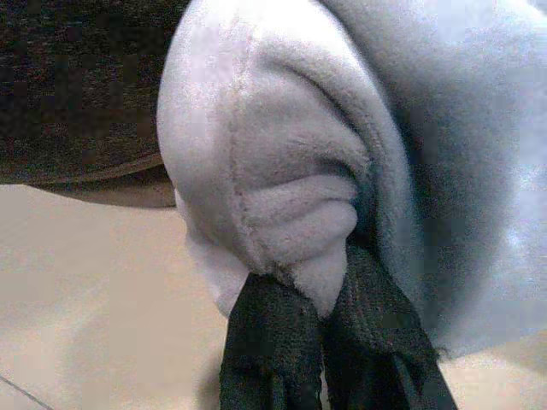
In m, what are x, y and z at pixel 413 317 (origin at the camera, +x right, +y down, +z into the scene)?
(0.026, 0.021, 0.065)

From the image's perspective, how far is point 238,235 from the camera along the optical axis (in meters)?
0.06

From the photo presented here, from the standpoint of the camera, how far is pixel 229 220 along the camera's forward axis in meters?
0.06

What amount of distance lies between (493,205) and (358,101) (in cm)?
3.6

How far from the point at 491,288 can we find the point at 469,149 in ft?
0.11

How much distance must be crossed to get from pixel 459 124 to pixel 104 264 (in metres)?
0.47

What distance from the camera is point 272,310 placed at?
0.207ft

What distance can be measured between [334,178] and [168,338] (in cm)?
41.4

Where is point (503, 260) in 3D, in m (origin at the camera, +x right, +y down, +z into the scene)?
(0.051, 0.012, 0.076)

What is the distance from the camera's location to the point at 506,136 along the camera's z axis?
0.07m

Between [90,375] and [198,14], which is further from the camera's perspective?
[90,375]

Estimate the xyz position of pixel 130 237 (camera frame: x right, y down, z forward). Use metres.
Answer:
(-0.187, 0.044, 0.446)

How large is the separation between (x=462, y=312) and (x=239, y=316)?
57 millimetres

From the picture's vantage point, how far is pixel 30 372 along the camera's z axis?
442 mm

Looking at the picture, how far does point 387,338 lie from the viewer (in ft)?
0.20

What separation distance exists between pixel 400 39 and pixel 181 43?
0.133 ft

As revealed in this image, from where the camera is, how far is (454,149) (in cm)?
6.7

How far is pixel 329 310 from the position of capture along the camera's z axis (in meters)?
0.07

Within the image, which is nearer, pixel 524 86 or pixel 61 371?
pixel 524 86

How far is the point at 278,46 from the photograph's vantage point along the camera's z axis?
0.06 m

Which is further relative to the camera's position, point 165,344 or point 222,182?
point 165,344
